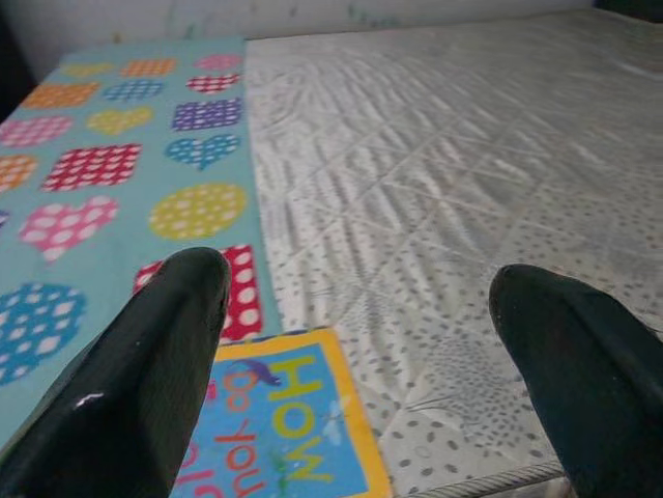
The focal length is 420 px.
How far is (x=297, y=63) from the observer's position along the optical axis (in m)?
1.092

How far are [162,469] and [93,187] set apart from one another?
0.680 metres

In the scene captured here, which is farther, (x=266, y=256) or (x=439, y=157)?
(x=439, y=157)

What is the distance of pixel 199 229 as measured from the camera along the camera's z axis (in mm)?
550

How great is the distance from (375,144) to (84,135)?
543 mm

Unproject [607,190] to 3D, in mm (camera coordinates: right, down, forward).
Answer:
(380, -82, 580)

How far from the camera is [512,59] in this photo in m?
1.069

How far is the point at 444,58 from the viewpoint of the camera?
1084 mm

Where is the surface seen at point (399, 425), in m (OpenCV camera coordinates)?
(0.053, 0.143, 0.339)

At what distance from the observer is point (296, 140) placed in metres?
0.741

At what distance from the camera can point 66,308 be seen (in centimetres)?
45.1

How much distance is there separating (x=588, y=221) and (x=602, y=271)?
96mm

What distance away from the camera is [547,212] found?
547mm

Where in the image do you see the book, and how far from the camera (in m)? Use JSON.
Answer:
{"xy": [279, 435], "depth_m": 0.327}

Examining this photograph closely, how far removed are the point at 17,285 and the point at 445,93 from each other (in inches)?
32.12

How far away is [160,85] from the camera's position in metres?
0.976

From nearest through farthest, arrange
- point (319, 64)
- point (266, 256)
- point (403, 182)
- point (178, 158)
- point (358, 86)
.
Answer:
point (266, 256), point (403, 182), point (178, 158), point (358, 86), point (319, 64)

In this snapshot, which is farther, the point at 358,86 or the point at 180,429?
the point at 358,86
